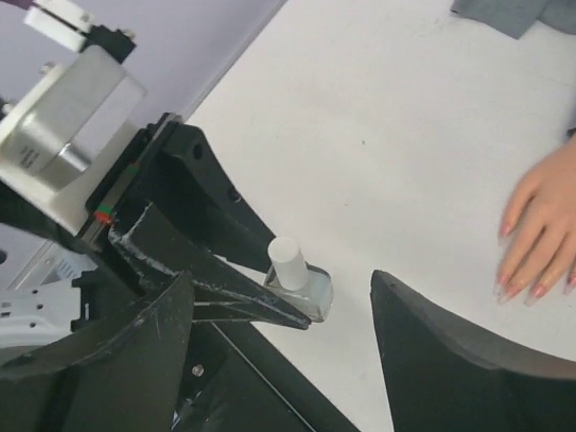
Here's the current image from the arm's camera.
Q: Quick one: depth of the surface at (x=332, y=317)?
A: It's 472 mm away.
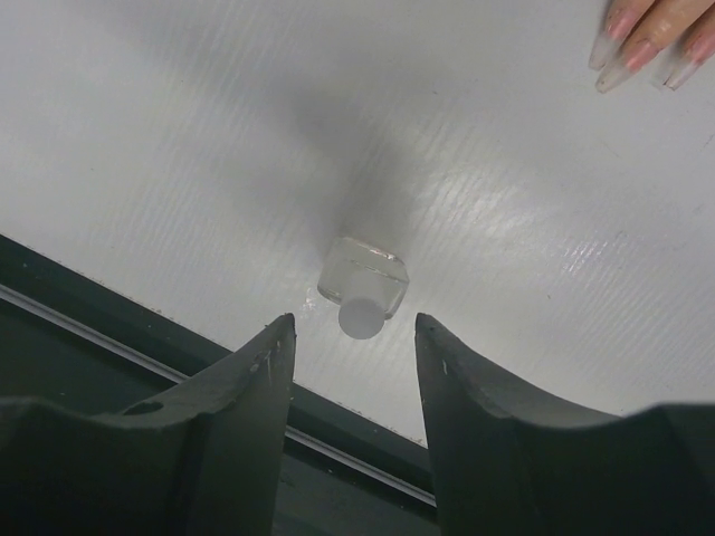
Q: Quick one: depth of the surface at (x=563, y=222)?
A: It's 200 mm away.
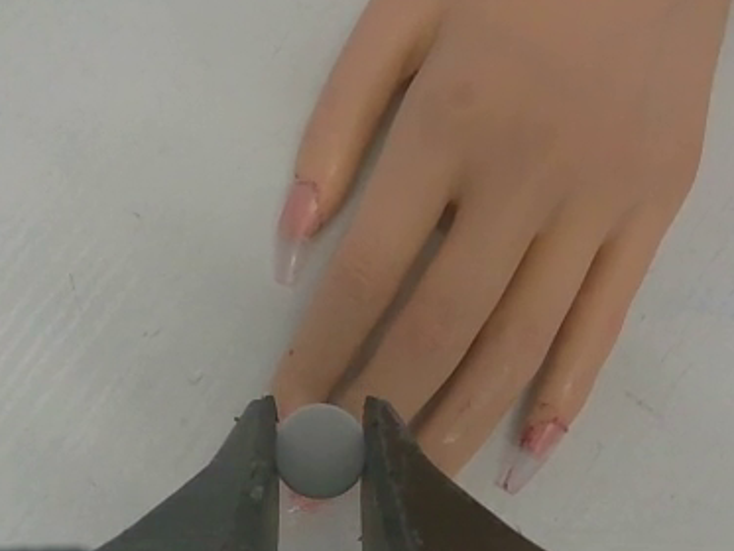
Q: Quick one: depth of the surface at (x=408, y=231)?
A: It's 168 mm away.
